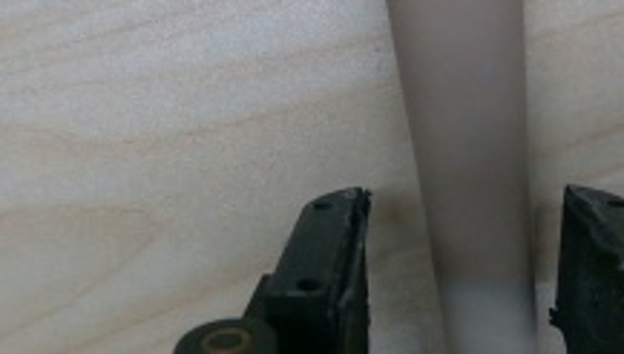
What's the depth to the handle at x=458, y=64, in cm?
8.5 centimetres

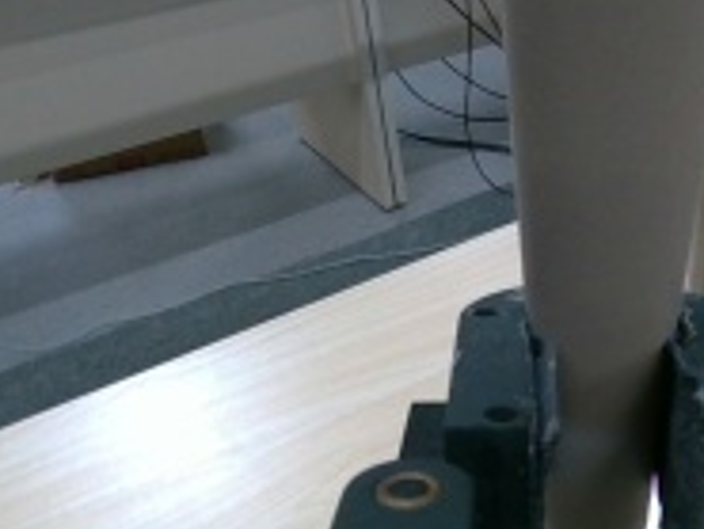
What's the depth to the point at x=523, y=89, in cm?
7.3 centimetres

